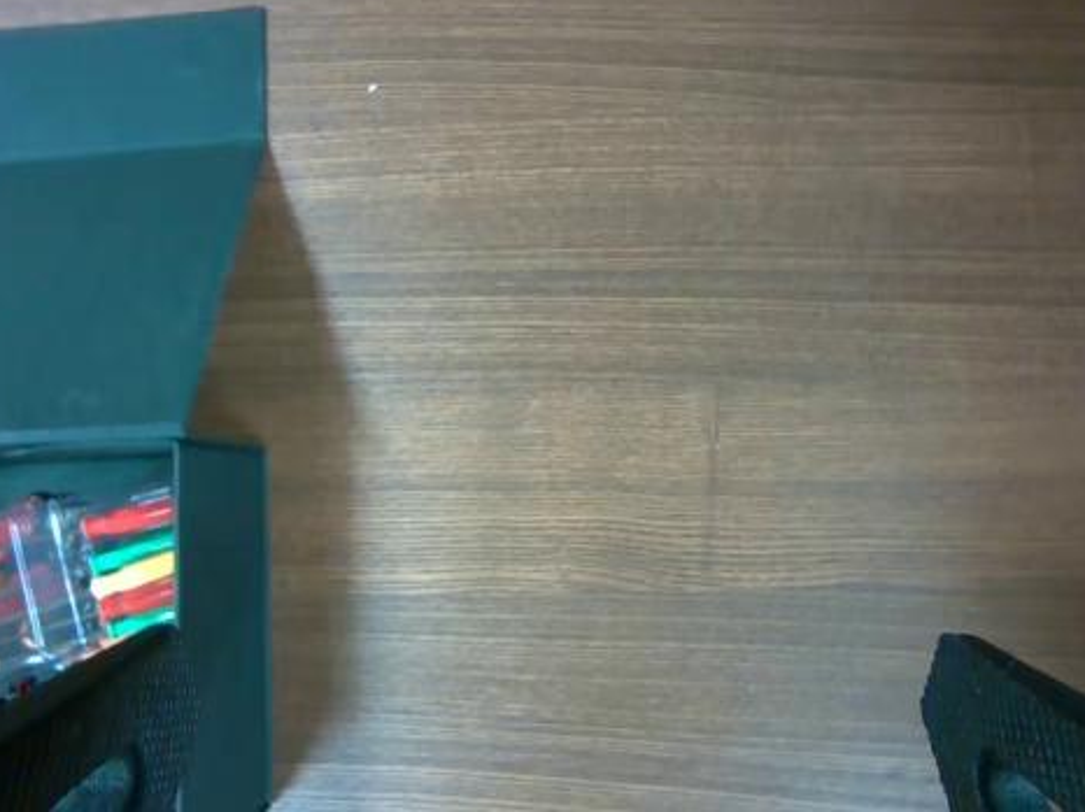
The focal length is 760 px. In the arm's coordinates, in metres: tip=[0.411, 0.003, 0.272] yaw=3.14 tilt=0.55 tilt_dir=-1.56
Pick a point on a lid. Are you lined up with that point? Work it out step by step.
Lid: pixel (24, 298)
Going straight down, the gripper lands at: (571, 531)
Gap right in the image ~ -0.260 m
Gap up in the image ~ 0.109 m
Image right, in the arm's axes = (cos(yaw), sin(yaw)) = (cos(3.14), sin(3.14)) = (-1.000, 0.002)
Image up, in the arm's axes = (-sin(yaw), cos(yaw)) = (-0.002, -1.000)
Move = gap right * image right + gap up * image up = -0.260 * (-1.000, 0.002) + 0.109 * (-0.002, -1.000) = (0.260, -0.110) m
New position = tip + move = (0.411, 0.003) + (0.260, -0.110) = (0.671, -0.107) m
Length of the move = sqrt(0.260**2 + (-0.110)**2) = 0.282 m
Lined up (within 0.02 m)? 0.282 >= 0.02, so no
